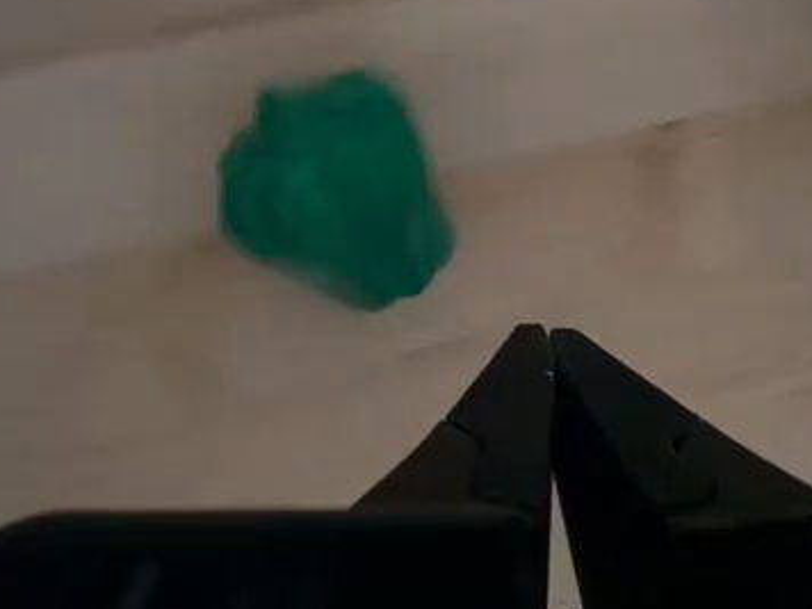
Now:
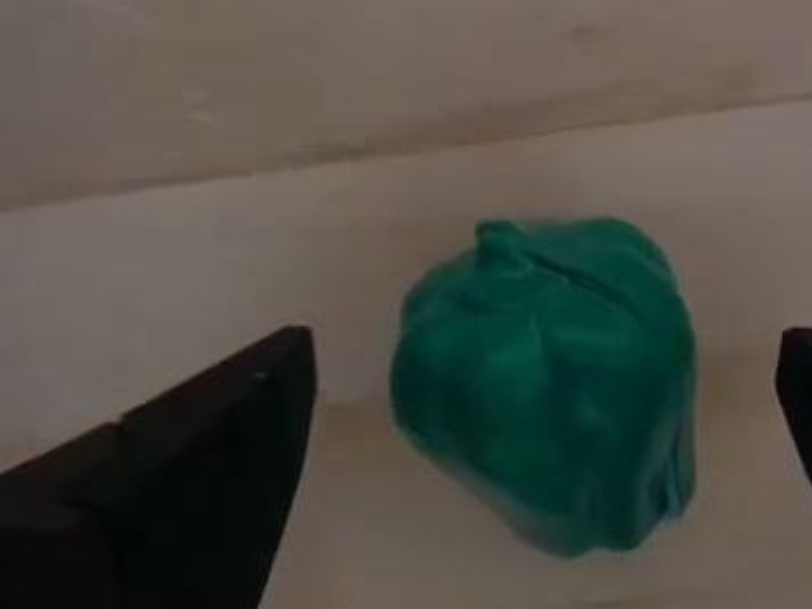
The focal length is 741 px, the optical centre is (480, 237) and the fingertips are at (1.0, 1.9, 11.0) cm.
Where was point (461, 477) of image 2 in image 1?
[280, 265]
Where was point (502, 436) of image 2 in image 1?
[304, 234]
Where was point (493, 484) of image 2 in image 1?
[305, 264]
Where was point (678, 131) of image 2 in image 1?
out of view
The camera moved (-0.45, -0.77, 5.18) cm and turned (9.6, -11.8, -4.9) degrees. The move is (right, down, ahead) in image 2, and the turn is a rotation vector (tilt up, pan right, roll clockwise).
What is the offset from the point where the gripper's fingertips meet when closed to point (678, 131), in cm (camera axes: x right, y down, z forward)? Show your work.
Same point in image 1: out of view, so can't triangulate
Depth by eye ≈ 14.2 cm
Right of the camera = (x − centre x) × depth ÷ focal length = (678 − 480) × 14.2 ÷ 741 = 3.8 cm
Down from the camera = (y − centre y) × depth ÷ focal length = (131 − 237) × 14.2 ÷ 741 = -2.0 cm
From the fingertips = (right, down, depth) − fingertips = (3.8, -2.0, 14.2) − (1.0, 1.9, 11.0) = (2.8, -3.9, 3.2) cm
Between the fingers? no
